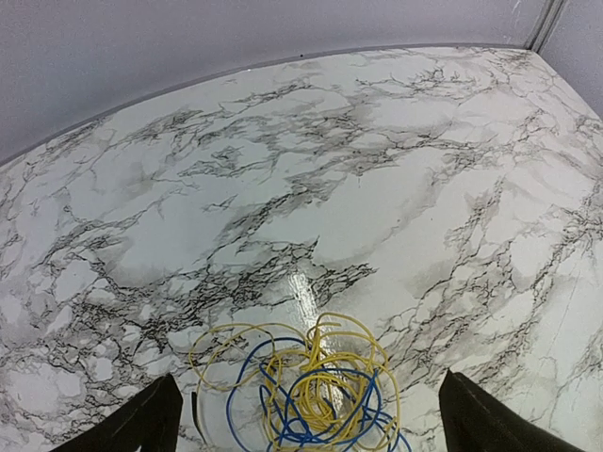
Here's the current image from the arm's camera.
[request] Report the depth difference of the point at [161, 164] with respect to the point at [262, 312].
(A) 7 cm (B) 4 cm (C) 13 cm (D) 2 cm
[reply] A
[request] Report the depth difference of the point at [493, 32] with respect to the point at [179, 69].
(A) 9 cm (B) 2 cm (C) 4 cm
[reply] A
[request] Report the depth difference of the point at [384, 67] with respect to the point at [316, 216].
(A) 59 cm (B) 20 cm (C) 34 cm (D) 12 cm
[reply] D
[request] camera to the point at [387, 187] distance pls
(A) 31 cm (B) 47 cm
[reply] A
[request] Report the point-to-point distance between the point at [493, 32] and the point at [161, 164].
(A) 29 cm (B) 64 cm
[reply] B
